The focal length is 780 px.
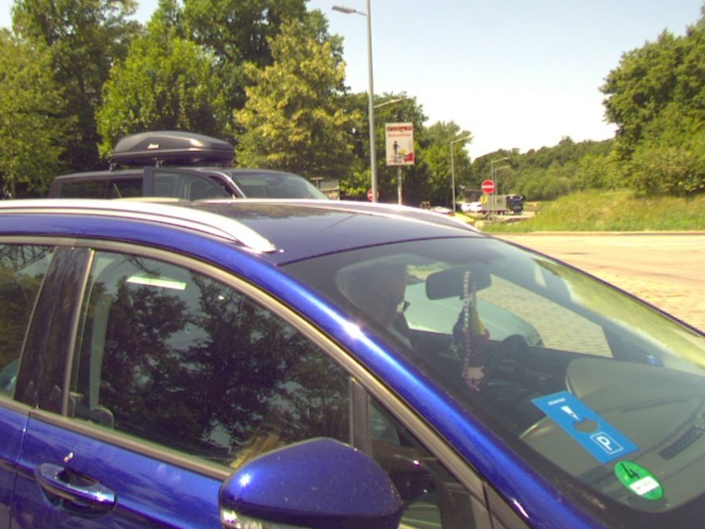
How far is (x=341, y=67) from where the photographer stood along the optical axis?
78.5ft

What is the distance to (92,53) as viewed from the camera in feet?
156

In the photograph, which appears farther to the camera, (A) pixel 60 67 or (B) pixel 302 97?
(A) pixel 60 67

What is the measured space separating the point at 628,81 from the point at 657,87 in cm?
212

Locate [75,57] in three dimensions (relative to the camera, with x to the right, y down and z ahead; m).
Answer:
(-15.33, -11.10, 41.19)

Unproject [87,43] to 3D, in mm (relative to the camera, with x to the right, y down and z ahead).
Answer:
(-16700, -13474, 46873)

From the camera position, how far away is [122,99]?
33.1 metres

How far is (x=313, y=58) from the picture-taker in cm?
2457

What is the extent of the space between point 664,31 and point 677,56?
200 cm

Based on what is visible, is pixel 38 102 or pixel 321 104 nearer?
pixel 321 104

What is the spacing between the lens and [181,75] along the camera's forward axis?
34.6 metres

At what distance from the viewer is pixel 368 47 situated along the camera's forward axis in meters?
26.9

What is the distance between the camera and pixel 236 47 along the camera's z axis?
6945cm

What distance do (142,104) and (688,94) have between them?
3151cm

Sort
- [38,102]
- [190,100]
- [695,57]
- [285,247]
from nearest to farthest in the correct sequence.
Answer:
1. [285,247]
2. [38,102]
3. [190,100]
4. [695,57]

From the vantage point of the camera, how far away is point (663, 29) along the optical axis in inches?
1963

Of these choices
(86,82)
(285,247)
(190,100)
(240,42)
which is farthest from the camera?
(240,42)

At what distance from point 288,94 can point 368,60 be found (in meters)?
4.34

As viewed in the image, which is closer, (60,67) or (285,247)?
(285,247)

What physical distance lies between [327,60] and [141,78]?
518 inches

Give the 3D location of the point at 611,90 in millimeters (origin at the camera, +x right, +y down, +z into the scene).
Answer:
(16310, -10881, 51963)

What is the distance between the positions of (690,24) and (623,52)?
4062 mm

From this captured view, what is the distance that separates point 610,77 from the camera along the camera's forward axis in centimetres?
5125
